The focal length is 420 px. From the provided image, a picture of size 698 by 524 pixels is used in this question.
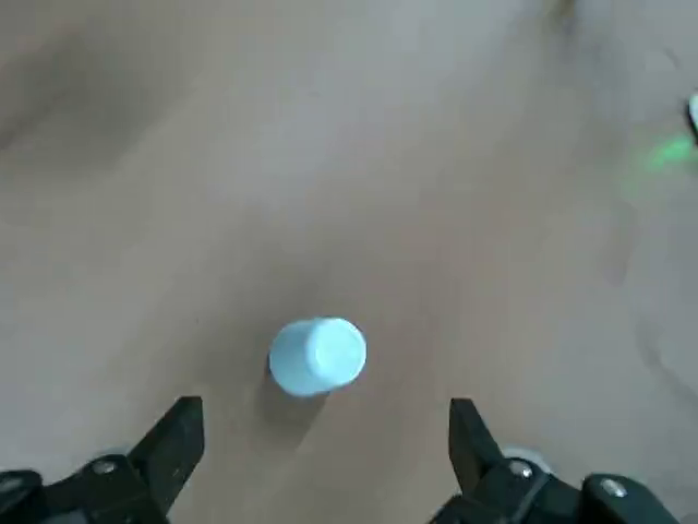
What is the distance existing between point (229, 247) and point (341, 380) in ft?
0.579

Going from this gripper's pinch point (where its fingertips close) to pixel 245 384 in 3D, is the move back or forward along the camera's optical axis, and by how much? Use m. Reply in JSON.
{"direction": "forward", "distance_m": 0.241}

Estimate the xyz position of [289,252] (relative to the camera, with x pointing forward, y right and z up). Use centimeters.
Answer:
(45.2, -6.5, 1.6)

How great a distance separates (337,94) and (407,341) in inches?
12.63

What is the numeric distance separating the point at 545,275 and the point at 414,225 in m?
0.235

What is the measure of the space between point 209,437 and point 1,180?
0.280 metres

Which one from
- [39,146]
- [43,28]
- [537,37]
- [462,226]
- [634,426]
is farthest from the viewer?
[537,37]

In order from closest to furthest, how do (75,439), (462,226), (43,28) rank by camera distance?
(75,439)
(43,28)
(462,226)

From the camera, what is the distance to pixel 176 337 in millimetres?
381

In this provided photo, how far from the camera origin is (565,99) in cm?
78.2

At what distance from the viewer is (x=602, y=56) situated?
2.936 feet

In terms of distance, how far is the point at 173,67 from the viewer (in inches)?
17.65

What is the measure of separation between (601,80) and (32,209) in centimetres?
99.7

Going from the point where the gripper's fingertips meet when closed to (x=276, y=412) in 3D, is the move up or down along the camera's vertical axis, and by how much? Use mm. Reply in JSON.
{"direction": "down", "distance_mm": 87}

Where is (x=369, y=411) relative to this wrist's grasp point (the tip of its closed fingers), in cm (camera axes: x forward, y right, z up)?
(28.9, 2.8, -10.0)

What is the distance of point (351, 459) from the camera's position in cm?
42.3

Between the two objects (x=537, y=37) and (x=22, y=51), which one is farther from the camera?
(x=537, y=37)

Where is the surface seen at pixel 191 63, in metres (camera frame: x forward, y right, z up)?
(0.458, -0.174, 0.223)

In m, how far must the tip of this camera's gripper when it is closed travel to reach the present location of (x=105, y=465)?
0.076

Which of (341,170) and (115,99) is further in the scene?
(341,170)

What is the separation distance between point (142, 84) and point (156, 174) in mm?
100

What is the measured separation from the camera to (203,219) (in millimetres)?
420

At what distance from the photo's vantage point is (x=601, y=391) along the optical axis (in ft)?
2.016

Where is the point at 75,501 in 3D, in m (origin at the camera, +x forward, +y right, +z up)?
(0.088, -0.058, -0.049)

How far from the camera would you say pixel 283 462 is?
1.292ft

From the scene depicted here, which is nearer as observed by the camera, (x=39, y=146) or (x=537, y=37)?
(x=39, y=146)

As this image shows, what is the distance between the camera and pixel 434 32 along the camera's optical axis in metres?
0.661
